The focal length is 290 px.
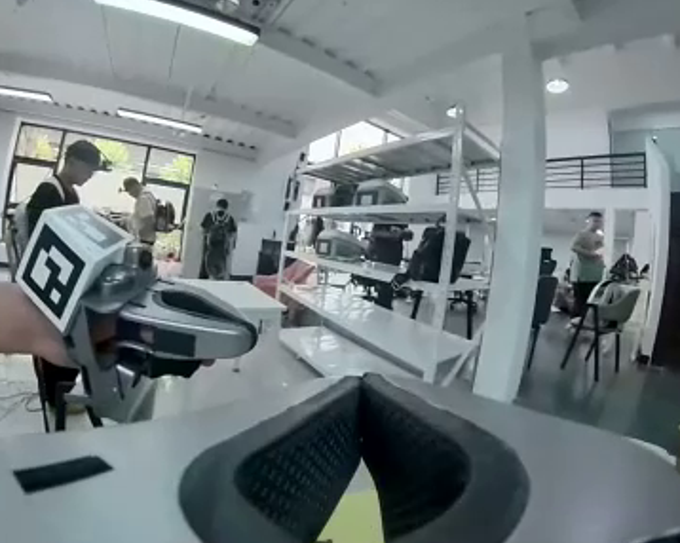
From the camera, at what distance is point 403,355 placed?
159.6 centimetres

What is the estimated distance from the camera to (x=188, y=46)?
2.118 metres

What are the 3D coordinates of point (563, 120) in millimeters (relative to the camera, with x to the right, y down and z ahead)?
(5310, -3498, 5058)

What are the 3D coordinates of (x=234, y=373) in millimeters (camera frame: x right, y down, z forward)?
(-872, 848, 2316)

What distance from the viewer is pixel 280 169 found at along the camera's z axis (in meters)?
5.653

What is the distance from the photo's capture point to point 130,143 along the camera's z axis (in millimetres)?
4401

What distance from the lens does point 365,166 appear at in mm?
2266

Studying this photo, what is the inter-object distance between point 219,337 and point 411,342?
172.8 centimetres

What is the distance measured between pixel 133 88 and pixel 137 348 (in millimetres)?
4144

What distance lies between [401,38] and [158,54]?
2.450 metres

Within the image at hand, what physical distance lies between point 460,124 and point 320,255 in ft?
5.274

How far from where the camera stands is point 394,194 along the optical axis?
206.9 centimetres

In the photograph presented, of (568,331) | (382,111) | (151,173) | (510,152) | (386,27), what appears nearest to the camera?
(510,152)

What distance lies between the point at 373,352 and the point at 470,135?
2.049 metres

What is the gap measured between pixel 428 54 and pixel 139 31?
2.653m

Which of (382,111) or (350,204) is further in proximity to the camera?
(382,111)

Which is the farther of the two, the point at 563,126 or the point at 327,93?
the point at 563,126

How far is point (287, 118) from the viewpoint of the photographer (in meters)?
3.755

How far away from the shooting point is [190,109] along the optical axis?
3178 millimetres

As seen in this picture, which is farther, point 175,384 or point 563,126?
point 563,126

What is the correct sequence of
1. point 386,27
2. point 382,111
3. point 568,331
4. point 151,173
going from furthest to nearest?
point 151,173
point 568,331
point 382,111
point 386,27

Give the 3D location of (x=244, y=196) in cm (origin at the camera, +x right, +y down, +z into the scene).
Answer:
(-186.9, -141.0, 532.1)

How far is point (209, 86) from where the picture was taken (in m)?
2.919
